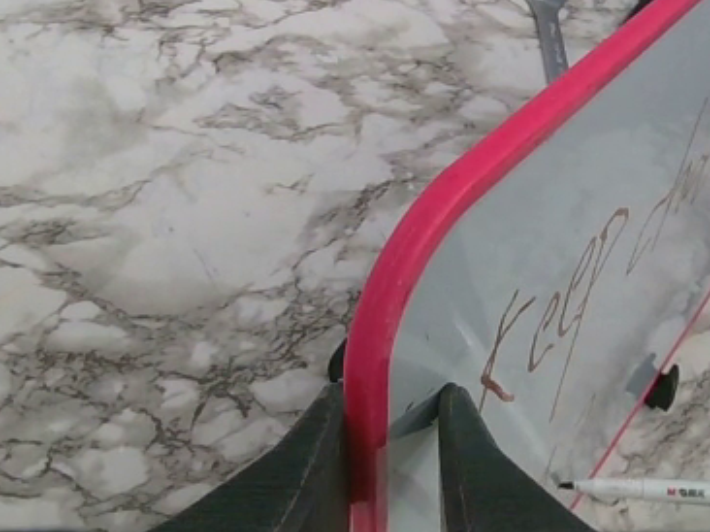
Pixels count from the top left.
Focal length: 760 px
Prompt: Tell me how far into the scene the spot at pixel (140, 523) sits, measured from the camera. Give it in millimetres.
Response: 343 mm

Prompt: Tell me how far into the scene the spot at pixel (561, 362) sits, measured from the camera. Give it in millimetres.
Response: 222 mm

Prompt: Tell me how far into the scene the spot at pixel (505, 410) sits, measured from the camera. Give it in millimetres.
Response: 190 mm

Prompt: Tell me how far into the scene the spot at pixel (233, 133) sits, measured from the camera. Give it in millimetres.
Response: 466 mm

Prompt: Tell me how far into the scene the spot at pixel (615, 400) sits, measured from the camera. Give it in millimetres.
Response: 355 mm

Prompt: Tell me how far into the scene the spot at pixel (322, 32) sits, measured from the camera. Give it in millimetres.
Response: 534 mm

